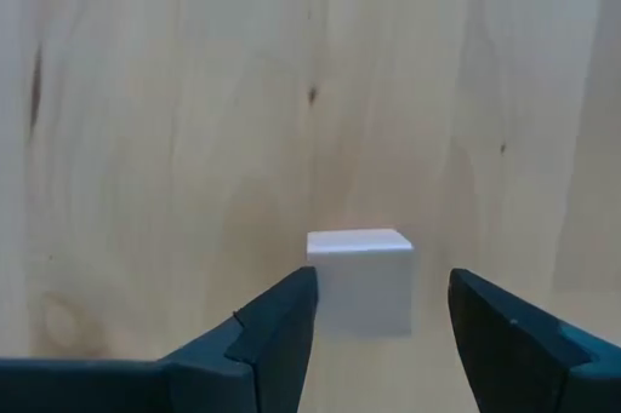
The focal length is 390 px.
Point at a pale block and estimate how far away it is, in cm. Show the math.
Position in the image: (360, 259)
Endpoints: (360, 230), (360, 336)
Size in pixels = 336 − 230 = 106 px
Actual size ≈ 3.5 cm
Distance = focal length × actual size / size in pixels = 390 × 3.5 / 106 = 12.9 cm
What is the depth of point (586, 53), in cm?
14.6
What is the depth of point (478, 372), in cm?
8.4
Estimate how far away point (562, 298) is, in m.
0.16
